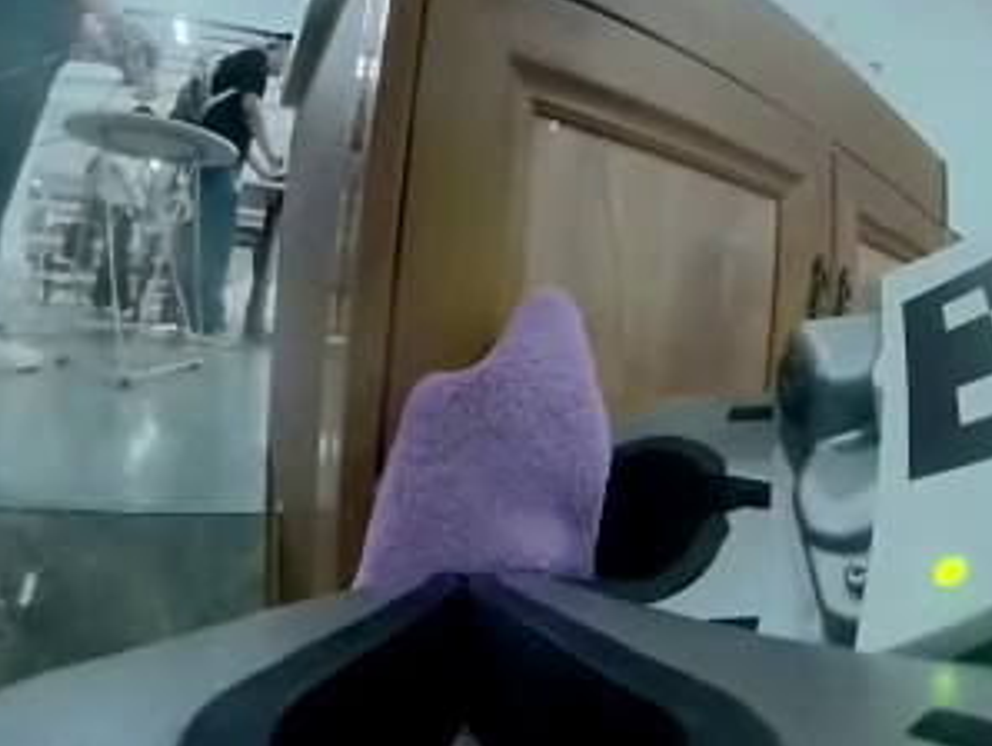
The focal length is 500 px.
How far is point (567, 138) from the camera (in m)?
0.194
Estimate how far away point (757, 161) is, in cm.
23.7
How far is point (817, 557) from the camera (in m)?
0.076
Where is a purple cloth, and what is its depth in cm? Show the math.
Position in the image: (497, 461)
Opposite edges: (401, 429), (608, 462)
Size in pixels = sqrt((608 - 401)**2 + (462 - 429)**2) = 210 px
Real size ~ 5.7 cm
Depth = focal length * real size / size in pixels = 500 * 5.7 / 210 = 13.6 cm
